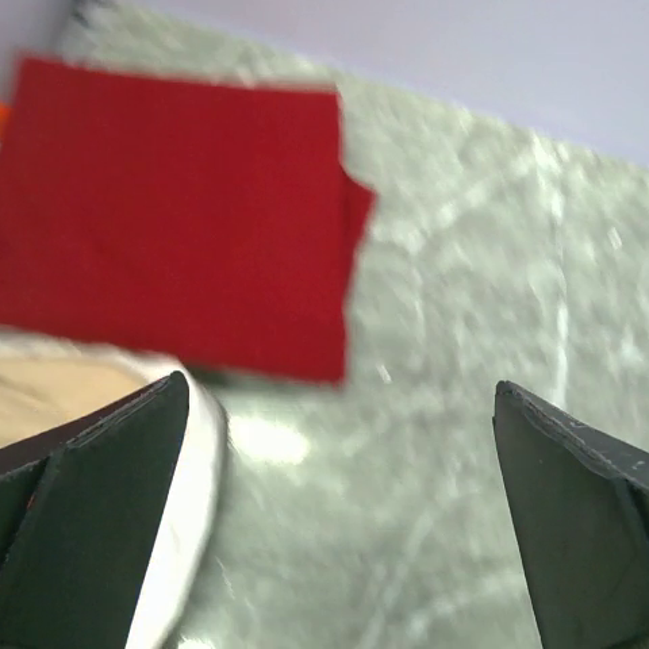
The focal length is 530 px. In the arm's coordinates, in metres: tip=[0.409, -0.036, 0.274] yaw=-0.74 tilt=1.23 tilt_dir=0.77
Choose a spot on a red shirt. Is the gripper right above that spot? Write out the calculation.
Red shirt: pixel (161, 217)
Where the gripper would land: (296, 467)
Error right in the picture ≈ -0.105 m
Error up in the picture ≈ 0.159 m
Picture right, in the arm's axes = (cos(yaw), sin(yaw)) = (cos(-0.74), sin(-0.74)) = (0.738, -0.674)
Picture up, in the arm's axes = (-sin(yaw), cos(yaw)) = (0.674, 0.738)
Move = error right × picture right + error up × picture up = -0.105 × (0.738, -0.674) + 0.159 × (0.674, 0.738) = (0.030, 0.188) m
Goal = tip + move = (0.409, -0.036) + (0.030, 0.188) = (0.439, 0.152) m
Length of the move = √(0.030² + 0.188²) = 0.190 m
Lined up (within 0.02 m)? 0.190 ≥ 0.02, so no
